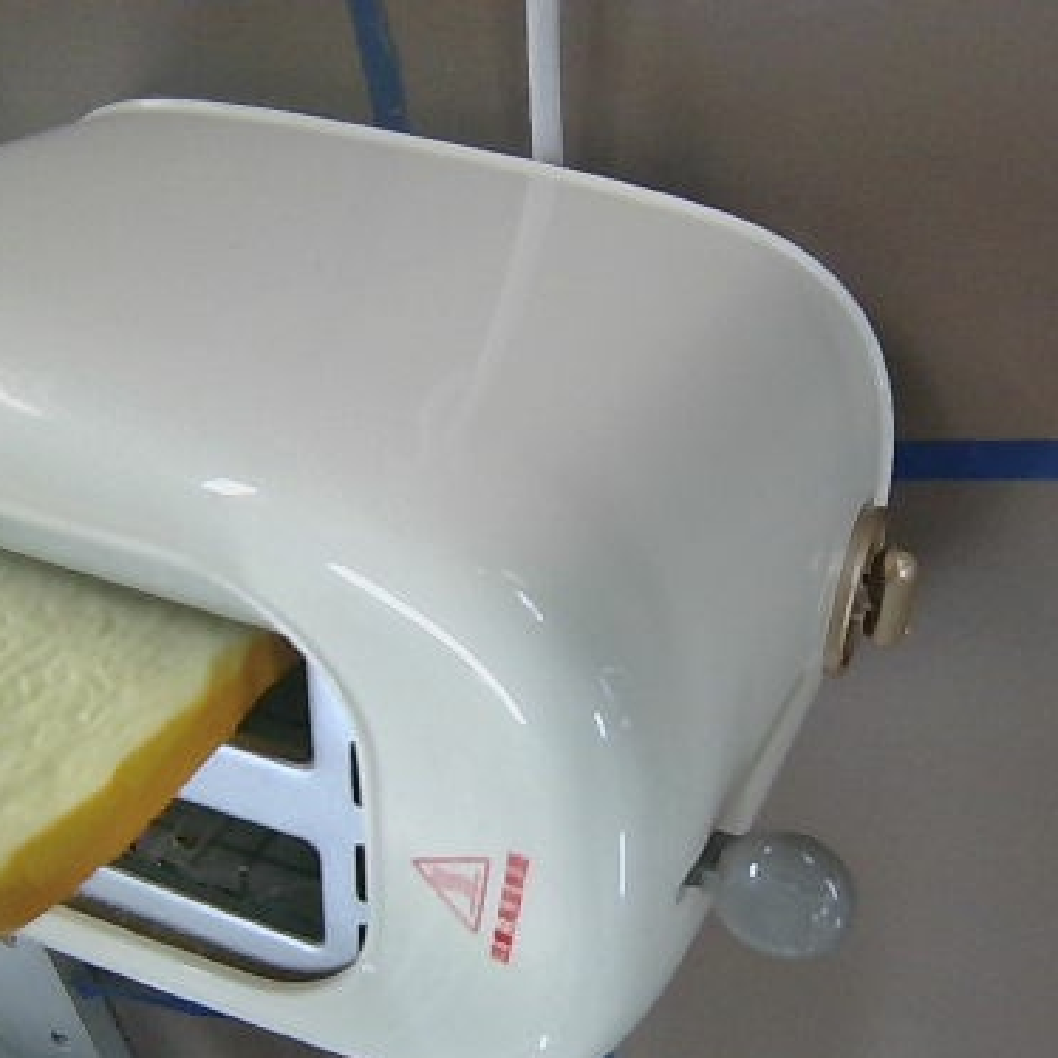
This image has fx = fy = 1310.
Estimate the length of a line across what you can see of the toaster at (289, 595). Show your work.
Actual span ≈ 19.0 cm
Opposite edges: (201, 1003), (390, 135)
Span in pixels = √((390 - 201)² + (1003 - 135)²) = 888 px
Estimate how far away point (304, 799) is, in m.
0.214
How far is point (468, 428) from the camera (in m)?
0.204
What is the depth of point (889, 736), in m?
0.363
